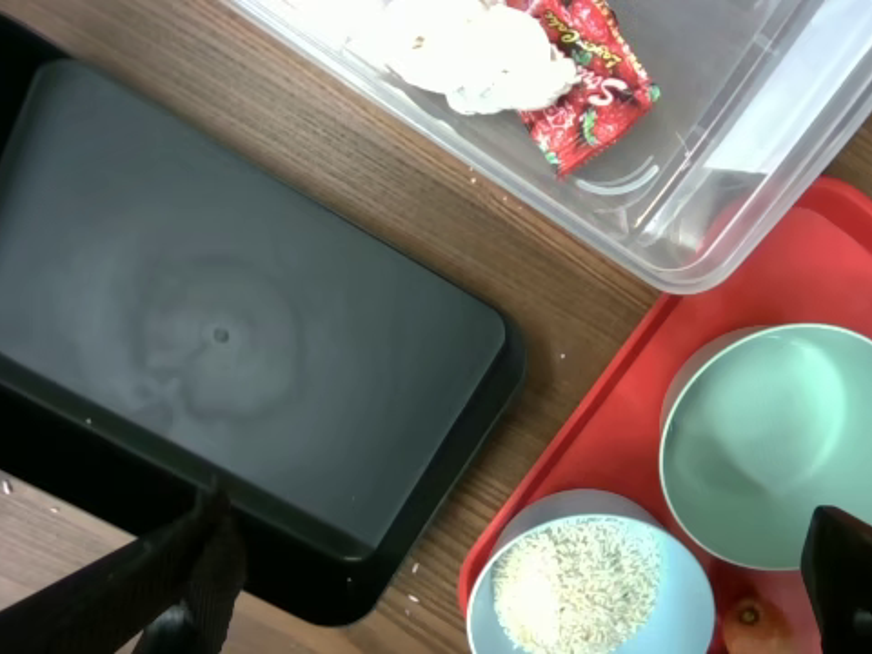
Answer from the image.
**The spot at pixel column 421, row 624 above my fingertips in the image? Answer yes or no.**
No

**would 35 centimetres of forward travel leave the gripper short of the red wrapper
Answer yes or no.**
No

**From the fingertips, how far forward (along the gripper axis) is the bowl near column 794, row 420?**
18.6 centimetres

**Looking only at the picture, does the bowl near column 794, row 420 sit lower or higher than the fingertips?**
Higher

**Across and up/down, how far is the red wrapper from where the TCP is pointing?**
2.4 centimetres right and 3.8 centimetres up

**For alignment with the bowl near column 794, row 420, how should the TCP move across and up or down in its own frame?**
14.3 centimetres right and 10.7 centimetres down

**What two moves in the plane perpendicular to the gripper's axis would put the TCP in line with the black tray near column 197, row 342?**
16.4 centimetres left and 6.4 centimetres down

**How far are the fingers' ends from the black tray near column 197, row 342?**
26.1 centimetres

